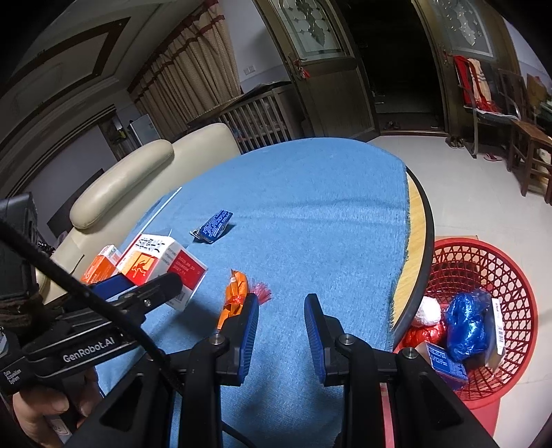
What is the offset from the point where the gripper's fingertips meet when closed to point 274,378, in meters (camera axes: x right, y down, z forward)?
(-0.005, 0.086, 0.033)

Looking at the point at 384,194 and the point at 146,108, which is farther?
the point at 146,108

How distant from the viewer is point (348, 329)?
174 millimetres

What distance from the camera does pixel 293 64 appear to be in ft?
4.266

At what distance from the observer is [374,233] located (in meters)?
0.248

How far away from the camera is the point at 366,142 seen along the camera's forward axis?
2.026m

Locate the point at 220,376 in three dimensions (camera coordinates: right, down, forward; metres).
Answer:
(-0.021, 0.048, 0.062)

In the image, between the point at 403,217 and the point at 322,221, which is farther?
the point at 322,221

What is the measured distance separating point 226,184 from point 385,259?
486 millimetres

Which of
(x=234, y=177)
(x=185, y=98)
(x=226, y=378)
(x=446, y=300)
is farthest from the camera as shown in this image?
(x=185, y=98)

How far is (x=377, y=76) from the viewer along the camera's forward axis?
93.94 inches

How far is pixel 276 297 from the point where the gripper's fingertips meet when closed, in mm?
105

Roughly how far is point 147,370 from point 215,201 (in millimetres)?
499

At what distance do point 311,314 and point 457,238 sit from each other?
29.1 centimetres

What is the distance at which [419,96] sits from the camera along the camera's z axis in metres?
2.248

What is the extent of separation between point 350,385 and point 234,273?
19.7cm

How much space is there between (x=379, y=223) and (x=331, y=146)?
36.4cm

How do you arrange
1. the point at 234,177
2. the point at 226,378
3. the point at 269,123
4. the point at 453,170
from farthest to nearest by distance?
the point at 269,123 → the point at 453,170 → the point at 234,177 → the point at 226,378

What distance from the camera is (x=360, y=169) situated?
1.248 feet

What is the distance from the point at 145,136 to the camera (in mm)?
3447

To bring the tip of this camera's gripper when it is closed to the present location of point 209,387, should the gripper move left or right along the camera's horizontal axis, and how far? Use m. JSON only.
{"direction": "left", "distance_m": 0.023}

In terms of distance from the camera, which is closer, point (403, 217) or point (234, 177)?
point (403, 217)

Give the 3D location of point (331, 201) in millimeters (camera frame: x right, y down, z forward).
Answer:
(84, -65, 331)

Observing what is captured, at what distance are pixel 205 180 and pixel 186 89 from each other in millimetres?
3301

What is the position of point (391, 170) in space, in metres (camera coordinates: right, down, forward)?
(0.209, -0.133, 0.339)

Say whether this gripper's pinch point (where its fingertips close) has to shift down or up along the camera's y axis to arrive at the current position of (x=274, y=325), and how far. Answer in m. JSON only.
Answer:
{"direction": "down", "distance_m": 0.049}

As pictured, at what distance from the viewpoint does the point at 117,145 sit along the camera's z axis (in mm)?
3268
